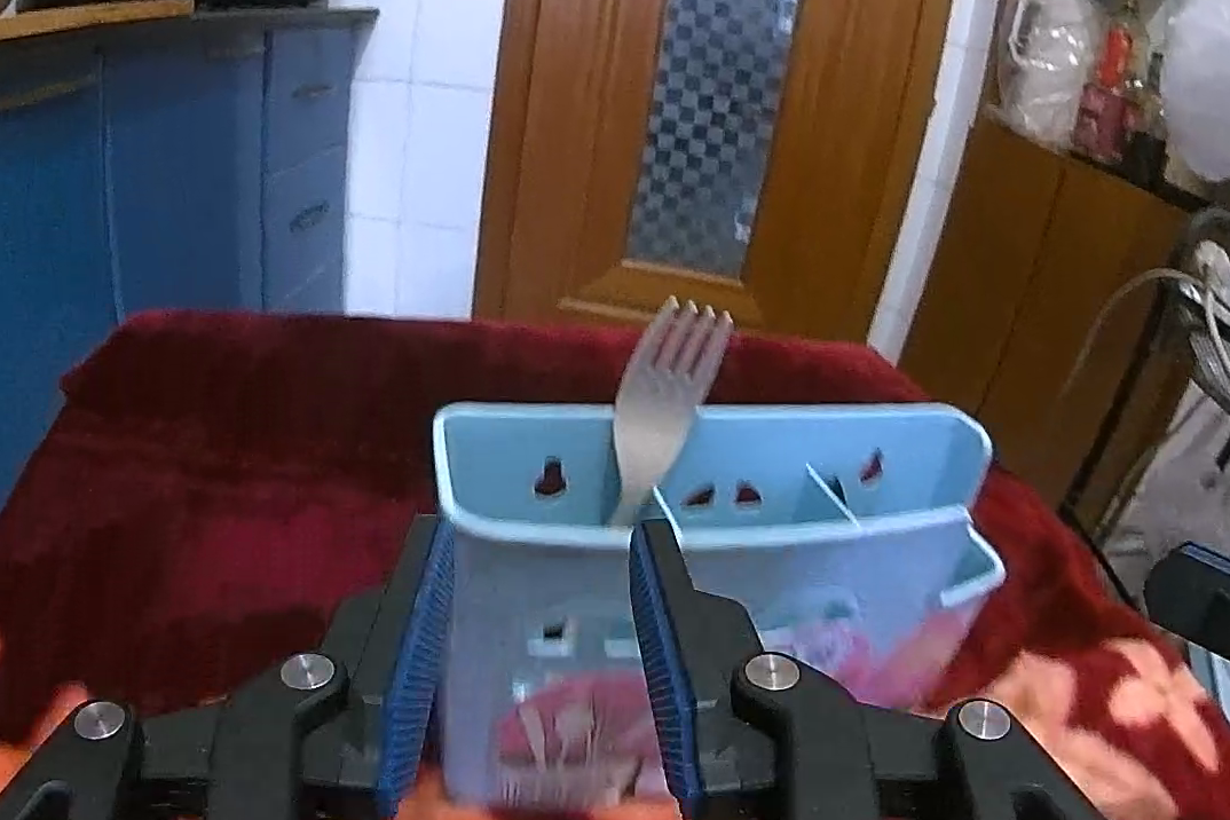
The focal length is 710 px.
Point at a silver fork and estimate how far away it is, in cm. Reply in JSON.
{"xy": [675, 363], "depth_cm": 20.4}
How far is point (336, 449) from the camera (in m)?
0.336
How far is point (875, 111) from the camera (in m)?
1.237
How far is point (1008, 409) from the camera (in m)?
0.907
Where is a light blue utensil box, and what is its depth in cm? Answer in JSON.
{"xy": [757, 534], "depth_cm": 15.9}
